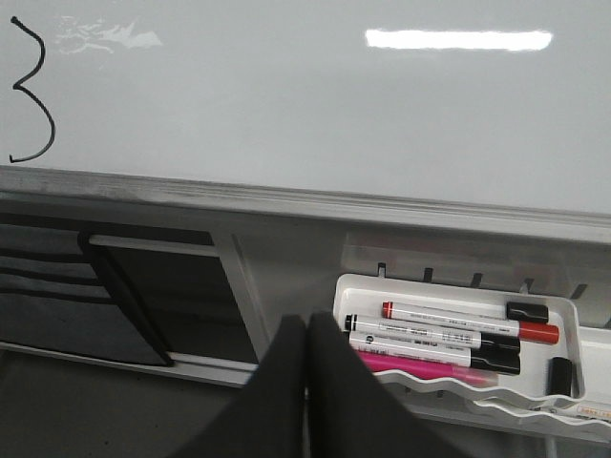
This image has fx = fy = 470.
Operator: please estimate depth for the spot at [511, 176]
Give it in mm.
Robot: 278 mm
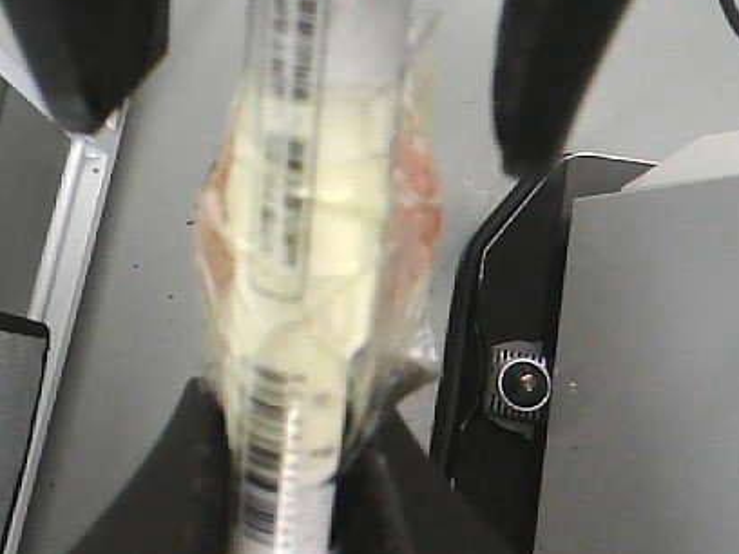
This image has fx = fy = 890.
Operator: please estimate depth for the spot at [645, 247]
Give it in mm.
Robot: 717 mm
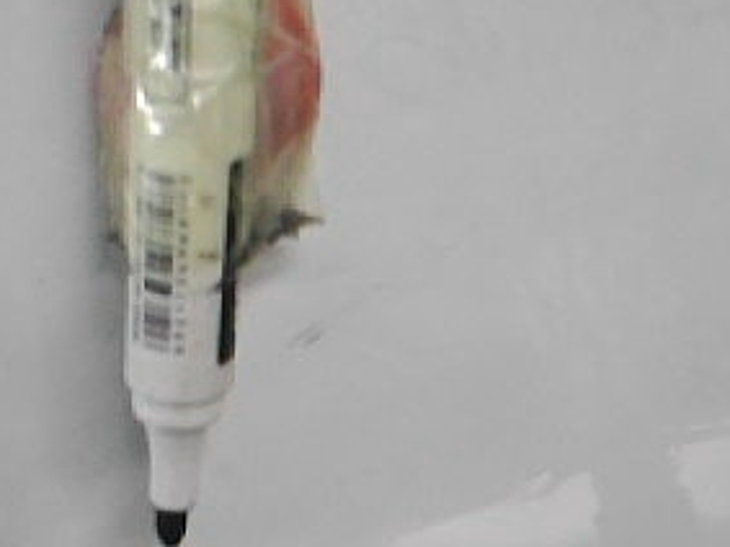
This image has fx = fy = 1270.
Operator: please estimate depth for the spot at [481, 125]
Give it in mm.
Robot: 196 mm
